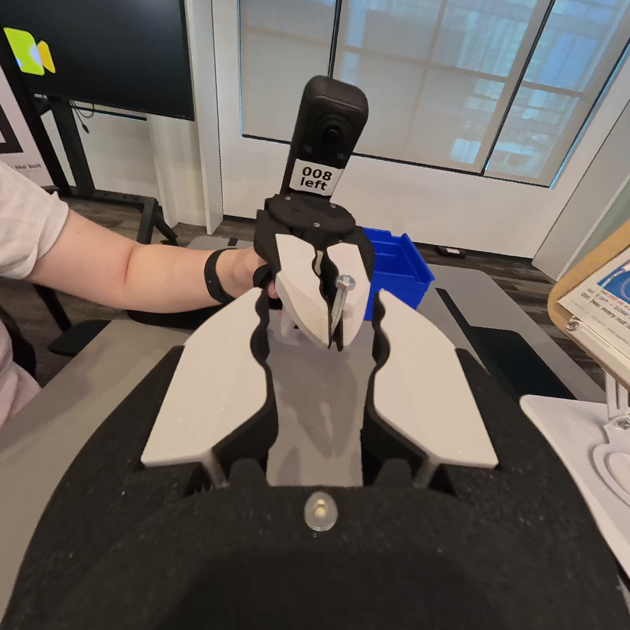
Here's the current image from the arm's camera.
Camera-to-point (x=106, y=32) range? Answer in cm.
117 cm.
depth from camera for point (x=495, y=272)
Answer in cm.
274 cm.
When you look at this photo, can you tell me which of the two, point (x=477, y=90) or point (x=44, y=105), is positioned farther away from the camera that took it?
Point (x=477, y=90).
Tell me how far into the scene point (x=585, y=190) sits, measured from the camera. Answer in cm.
253 cm.
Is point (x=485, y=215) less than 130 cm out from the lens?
Nope.
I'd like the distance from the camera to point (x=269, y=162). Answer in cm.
258 cm.
